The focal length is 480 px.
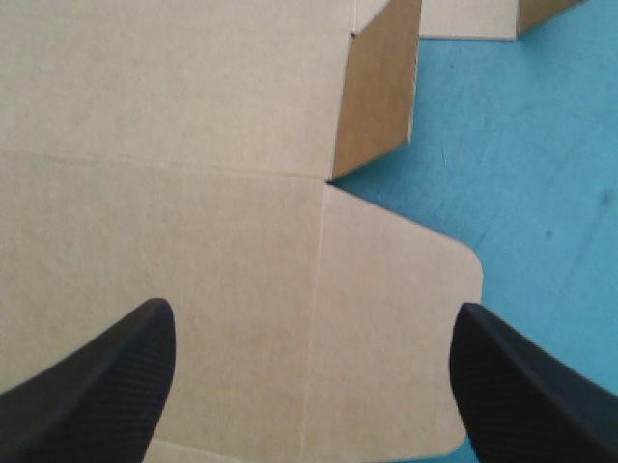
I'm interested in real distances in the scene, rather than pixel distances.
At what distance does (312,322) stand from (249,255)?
6.1 centimetres

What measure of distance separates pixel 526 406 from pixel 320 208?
23.4 cm

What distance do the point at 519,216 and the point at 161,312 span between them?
24.4 cm

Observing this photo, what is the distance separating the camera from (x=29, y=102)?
1.177 ft

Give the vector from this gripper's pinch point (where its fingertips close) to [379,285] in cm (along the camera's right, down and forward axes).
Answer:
(4.4, 1.7, 18.2)

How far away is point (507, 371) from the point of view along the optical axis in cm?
9.2

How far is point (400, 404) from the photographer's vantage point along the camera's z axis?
0.299 m

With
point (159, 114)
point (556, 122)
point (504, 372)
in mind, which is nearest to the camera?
point (504, 372)

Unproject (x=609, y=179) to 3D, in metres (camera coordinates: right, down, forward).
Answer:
(0.177, -0.017, 0.283)

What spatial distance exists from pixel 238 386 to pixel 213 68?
218 mm

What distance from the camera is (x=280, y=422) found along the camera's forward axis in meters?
0.312

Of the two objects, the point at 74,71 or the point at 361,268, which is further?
the point at 74,71

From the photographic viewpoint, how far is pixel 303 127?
319 millimetres

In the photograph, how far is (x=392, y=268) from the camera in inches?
11.96

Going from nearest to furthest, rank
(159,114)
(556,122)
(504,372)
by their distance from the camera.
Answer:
(504,372) < (556,122) < (159,114)

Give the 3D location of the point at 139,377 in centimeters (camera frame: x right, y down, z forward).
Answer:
(-3.5, 3.5, 10.0)

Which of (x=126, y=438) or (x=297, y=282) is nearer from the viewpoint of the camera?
(x=126, y=438)

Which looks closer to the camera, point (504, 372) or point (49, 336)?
point (504, 372)

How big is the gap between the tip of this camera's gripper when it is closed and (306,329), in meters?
0.195

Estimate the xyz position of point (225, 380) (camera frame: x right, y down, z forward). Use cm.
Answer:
(-5.5, 11.5, 32.0)

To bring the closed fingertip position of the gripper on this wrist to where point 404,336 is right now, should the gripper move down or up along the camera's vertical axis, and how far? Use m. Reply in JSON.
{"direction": "down", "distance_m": 0.048}

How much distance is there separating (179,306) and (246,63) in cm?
17.4

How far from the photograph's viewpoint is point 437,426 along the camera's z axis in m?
0.294

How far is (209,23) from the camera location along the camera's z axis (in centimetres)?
33.5

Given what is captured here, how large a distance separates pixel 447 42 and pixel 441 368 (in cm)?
20.5

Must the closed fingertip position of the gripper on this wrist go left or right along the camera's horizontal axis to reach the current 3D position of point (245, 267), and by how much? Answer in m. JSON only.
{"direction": "left", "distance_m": 0.043}

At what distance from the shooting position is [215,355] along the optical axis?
12.69 inches
